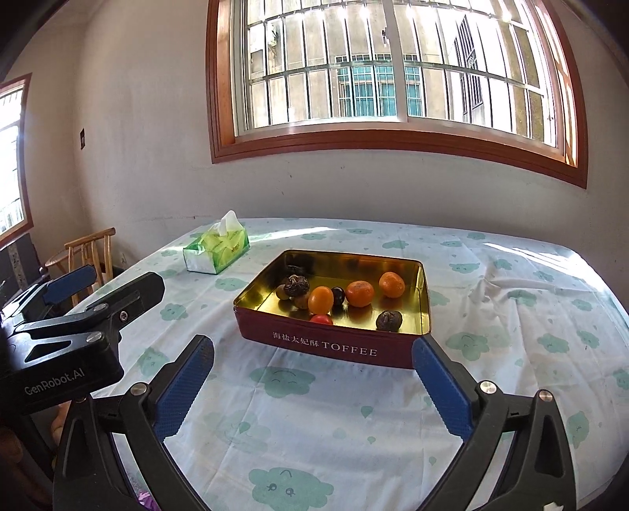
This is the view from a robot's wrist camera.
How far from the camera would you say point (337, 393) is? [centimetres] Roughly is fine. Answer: 22 cm
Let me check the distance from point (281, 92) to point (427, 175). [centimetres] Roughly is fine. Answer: 76 cm
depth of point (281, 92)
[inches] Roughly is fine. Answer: 35 in
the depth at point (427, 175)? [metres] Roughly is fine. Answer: 0.67 m
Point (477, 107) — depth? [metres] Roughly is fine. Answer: 0.64 m
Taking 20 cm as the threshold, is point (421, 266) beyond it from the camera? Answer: Yes
